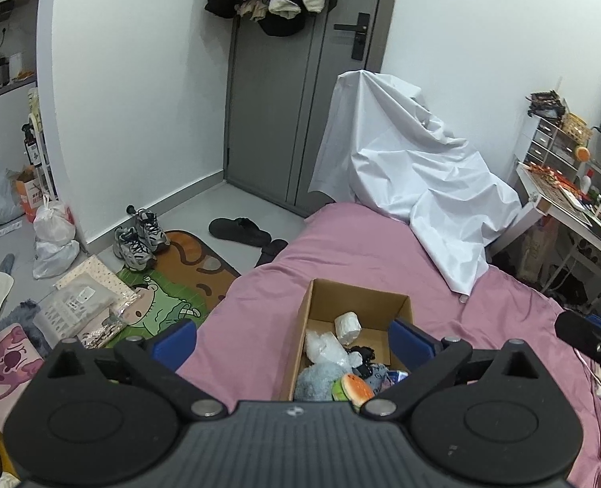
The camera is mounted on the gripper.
How far does the spot at pixel 442,110 lie from the point of view of this shot in centimetres?
97.2 cm

Measure the straight-line distance from the spot at pixel 59,302 to the spot at pixel 442,110. Report lengths in centimetres.
163.2 cm

Camera-to-spot at pixel 260,231 range in centimetres?
137.1 cm

Need depth of the spot at pixel 59,302 from the camera. Report lengths in centimetres.
82.1 cm

Of the two, the spot at pixel 94,83 and the spot at pixel 214,240, which one is farther back?
the spot at pixel 214,240

